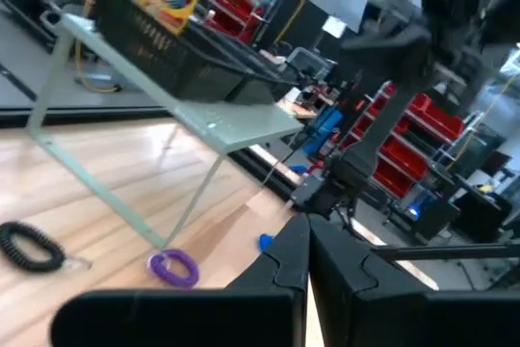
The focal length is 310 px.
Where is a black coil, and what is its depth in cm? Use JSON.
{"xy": [11, 229], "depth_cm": 26.5}
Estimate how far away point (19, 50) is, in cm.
216.6
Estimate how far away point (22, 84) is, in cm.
188.7
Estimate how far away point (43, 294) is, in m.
0.245
